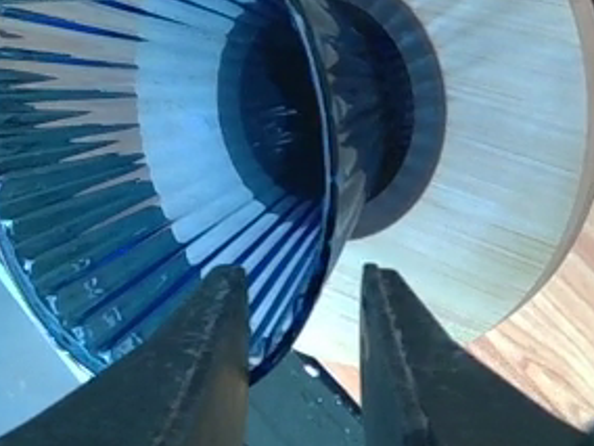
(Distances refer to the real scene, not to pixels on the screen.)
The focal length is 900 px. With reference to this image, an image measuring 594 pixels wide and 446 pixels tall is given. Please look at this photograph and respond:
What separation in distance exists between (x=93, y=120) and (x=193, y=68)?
24mm

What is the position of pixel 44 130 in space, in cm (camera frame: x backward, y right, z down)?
(-18.6, -5.2, -1.9)

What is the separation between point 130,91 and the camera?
0.625 ft

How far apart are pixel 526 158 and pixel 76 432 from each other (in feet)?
0.380

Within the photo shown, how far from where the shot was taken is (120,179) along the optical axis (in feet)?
0.633

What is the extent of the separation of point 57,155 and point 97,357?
1.71 inches

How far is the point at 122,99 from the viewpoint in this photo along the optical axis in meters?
0.190

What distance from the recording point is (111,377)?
9.6 centimetres

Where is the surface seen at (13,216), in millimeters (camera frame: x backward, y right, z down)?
(-184, -58, -1)

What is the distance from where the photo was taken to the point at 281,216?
0.188m

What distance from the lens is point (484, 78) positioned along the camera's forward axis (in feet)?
0.568

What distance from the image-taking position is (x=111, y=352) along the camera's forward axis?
0.571ft

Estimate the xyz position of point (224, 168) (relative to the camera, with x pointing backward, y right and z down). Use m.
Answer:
(-0.197, -0.016, -0.012)

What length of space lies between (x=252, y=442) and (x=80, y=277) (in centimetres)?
26.8

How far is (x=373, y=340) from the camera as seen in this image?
0.112 m

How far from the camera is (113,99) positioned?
190 millimetres

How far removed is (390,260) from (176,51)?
64mm
